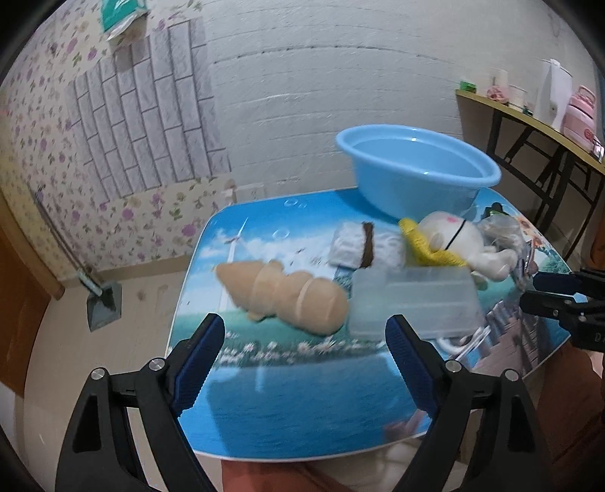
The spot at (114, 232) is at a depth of 821 millimeters.
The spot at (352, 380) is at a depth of 156 millimeters.
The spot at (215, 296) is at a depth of 232 millimeters.
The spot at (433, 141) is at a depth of 348 millimeters.
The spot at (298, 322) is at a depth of 173 millimeters.
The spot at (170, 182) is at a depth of 736 millimeters.
